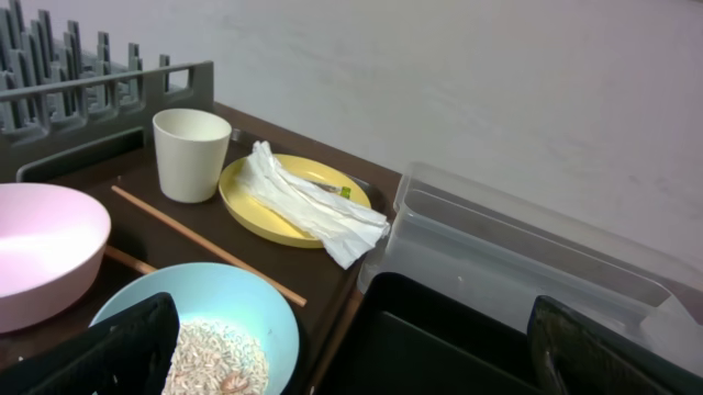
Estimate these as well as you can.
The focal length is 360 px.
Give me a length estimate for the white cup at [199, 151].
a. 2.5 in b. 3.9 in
b
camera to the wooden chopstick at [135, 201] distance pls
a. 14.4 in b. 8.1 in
a
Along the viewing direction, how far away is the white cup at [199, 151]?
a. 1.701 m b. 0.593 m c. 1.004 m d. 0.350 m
d
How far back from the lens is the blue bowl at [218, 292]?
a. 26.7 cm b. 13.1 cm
a
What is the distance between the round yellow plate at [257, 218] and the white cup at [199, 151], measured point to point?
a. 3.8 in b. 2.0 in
a
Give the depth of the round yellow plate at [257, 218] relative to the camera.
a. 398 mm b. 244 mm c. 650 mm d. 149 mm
a
